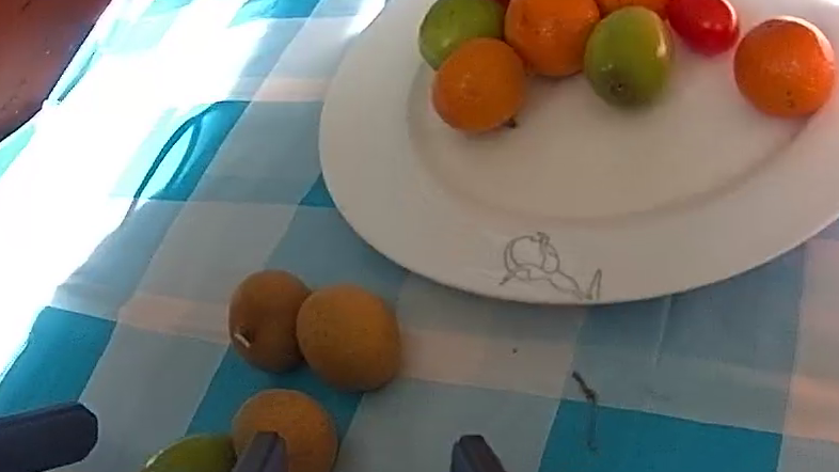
Question: If the image were flipped top to bottom before planning, on which side, left or right, would the white plate near (595, 201) appear?
Answer: right

Question: To look directly at the white plate near (595, 201), should a person facing the camera head-on turn left or right?
Answer: left

